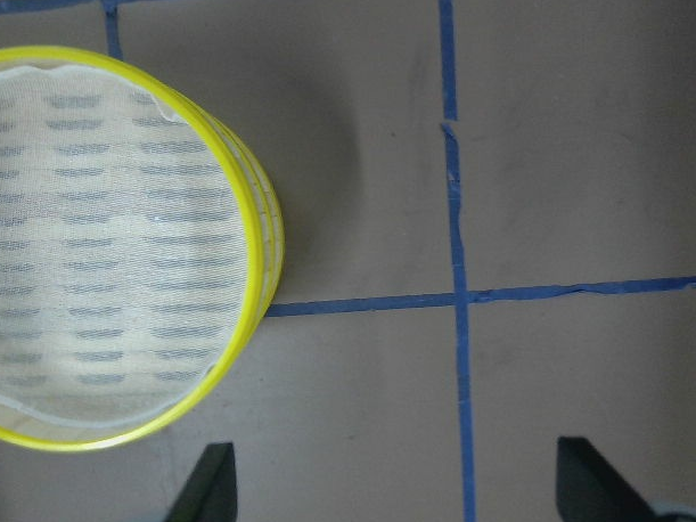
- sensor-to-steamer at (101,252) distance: 32.4 cm
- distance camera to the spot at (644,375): 41.6 cm
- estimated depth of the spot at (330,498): 43.7 cm
